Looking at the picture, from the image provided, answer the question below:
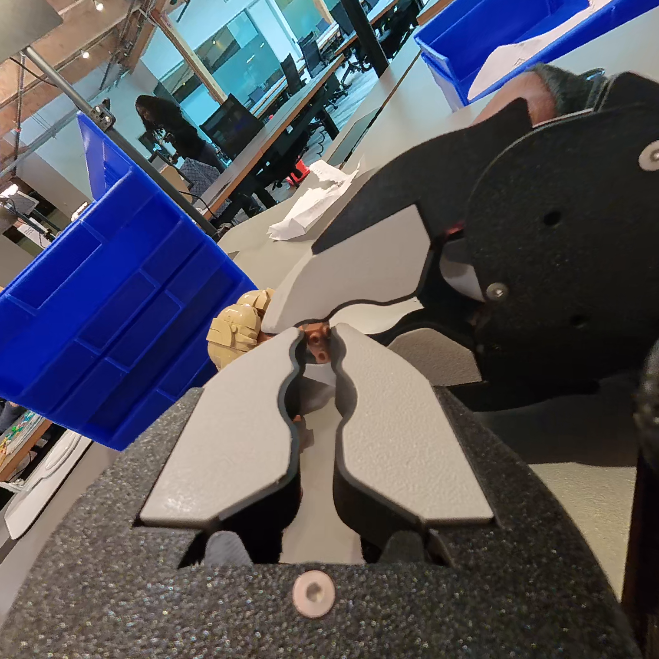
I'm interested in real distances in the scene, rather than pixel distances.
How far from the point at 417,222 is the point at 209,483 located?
0.302 ft

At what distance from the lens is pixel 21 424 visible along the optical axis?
1605mm

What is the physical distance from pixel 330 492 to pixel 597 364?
0.14 m

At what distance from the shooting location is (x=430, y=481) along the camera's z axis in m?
0.07

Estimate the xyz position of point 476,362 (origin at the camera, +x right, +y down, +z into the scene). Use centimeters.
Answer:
(5.2, 1.3, 12.5)

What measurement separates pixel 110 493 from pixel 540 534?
0.260ft

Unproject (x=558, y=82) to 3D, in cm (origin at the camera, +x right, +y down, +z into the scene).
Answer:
(6.7, -7.2, 11.2)

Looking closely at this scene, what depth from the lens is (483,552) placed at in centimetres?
5.6

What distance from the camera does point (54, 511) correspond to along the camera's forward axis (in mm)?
401

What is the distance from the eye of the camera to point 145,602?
0.04 meters

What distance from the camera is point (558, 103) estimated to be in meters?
0.11

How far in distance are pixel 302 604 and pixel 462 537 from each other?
0.096 feet

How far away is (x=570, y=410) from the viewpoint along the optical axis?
0.15 meters

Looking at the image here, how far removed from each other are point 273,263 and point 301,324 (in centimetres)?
36.1

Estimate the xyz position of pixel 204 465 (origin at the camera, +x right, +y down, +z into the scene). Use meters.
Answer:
(-0.026, 0.029, 0.070)

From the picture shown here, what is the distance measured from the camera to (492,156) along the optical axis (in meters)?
0.10

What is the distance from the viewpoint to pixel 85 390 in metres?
0.28

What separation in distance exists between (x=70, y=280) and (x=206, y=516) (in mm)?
284
